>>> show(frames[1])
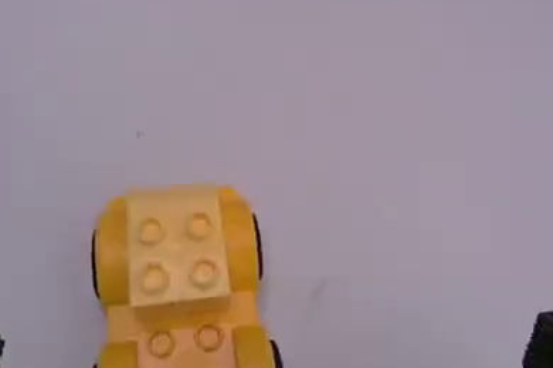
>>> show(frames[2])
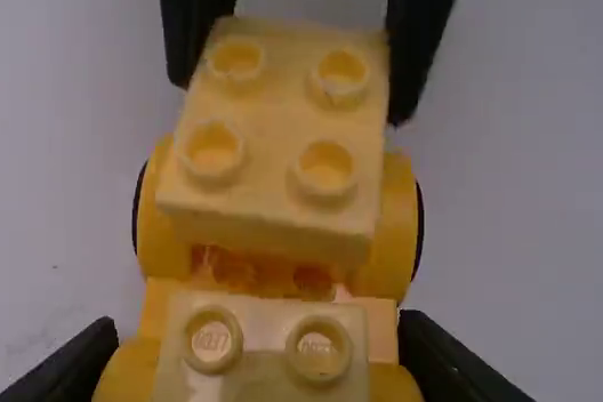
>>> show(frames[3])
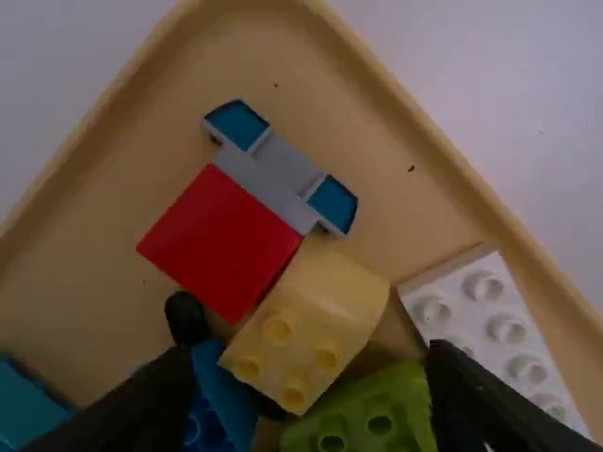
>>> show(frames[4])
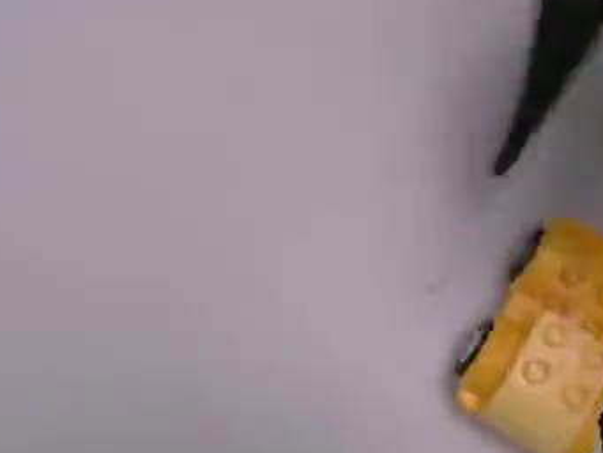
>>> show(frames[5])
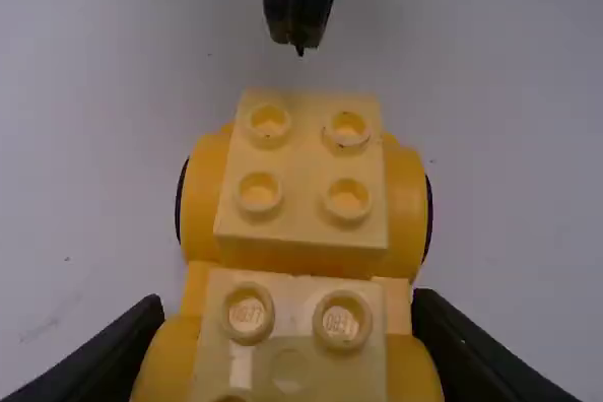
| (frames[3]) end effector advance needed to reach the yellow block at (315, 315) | 13 mm |
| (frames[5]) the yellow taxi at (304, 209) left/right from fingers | right: 3 mm |
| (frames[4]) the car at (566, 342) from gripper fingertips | 208 mm |
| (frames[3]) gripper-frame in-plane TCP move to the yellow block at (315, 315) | right: 1 mm / up: 5 mm |
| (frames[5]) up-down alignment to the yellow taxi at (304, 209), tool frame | up: 33 mm |
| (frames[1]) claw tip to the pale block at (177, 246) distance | 93 mm |
